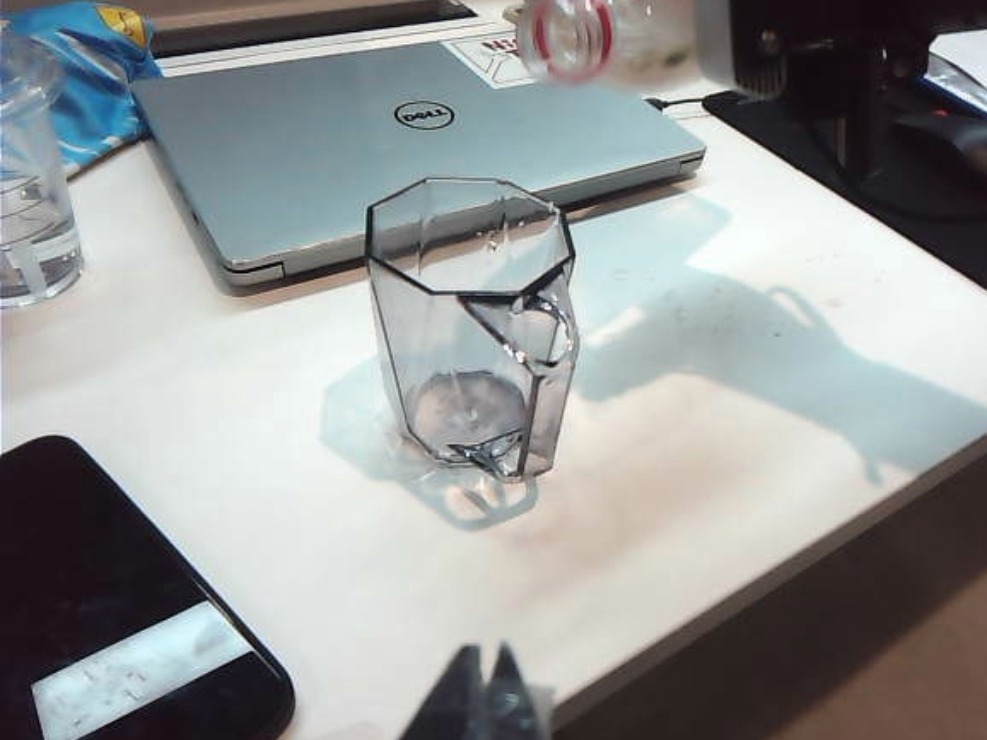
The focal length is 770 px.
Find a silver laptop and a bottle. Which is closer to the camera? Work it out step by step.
Silver laptop: pixel (282, 149), depth ≈ 47.4 cm
Bottle: pixel (617, 23), depth ≈ 28.3 cm
Comparison: 28.3 < 47.4
Answer: bottle
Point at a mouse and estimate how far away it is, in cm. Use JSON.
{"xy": [974, 149], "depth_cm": 55.6}
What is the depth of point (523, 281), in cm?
32.8
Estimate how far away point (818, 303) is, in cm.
45.2
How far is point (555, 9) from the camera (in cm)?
28.1
